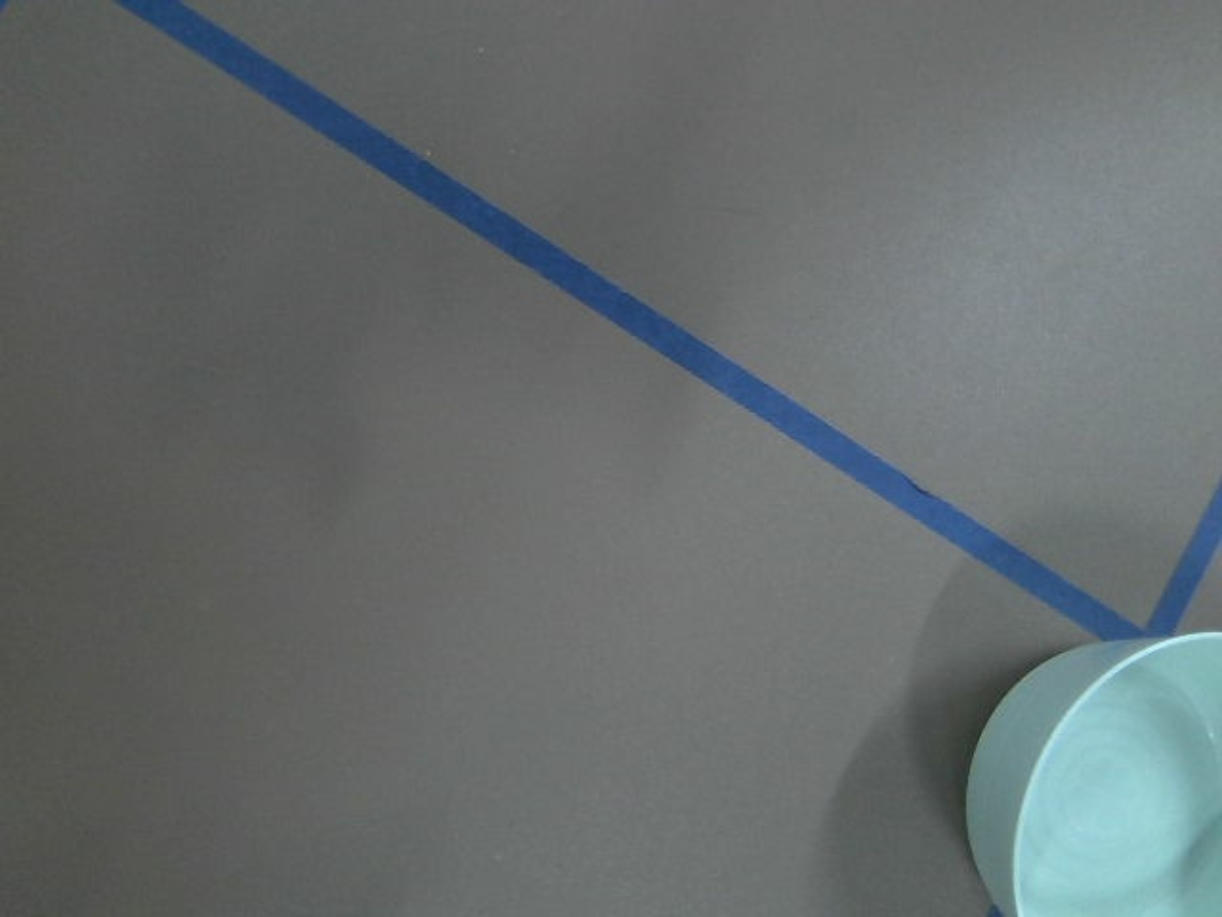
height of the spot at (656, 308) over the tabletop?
0.0 centimetres

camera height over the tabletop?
26.1 centimetres

